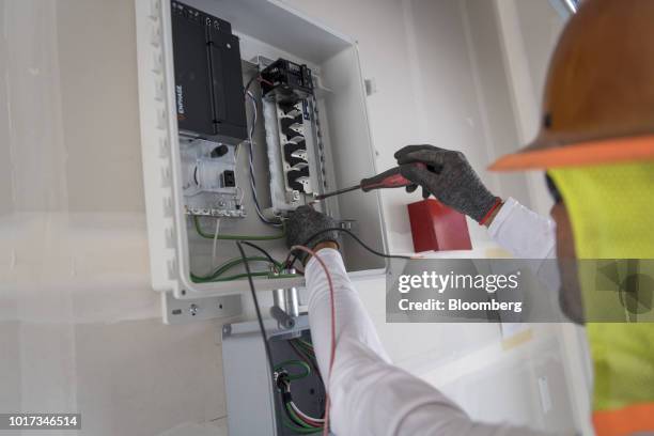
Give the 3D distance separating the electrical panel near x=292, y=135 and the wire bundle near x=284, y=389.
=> Approx. 53.8 centimetres
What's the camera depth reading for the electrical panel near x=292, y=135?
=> Approx. 110.0 centimetres
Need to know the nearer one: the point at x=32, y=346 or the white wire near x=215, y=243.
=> The point at x=32, y=346
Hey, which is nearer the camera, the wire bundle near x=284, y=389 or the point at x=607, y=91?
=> The point at x=607, y=91
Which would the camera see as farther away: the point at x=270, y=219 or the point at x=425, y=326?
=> The point at x=425, y=326
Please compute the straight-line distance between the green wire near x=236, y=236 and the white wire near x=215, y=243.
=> Approx. 7.1 centimetres
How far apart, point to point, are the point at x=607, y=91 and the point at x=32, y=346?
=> Approx. 87.4 centimetres
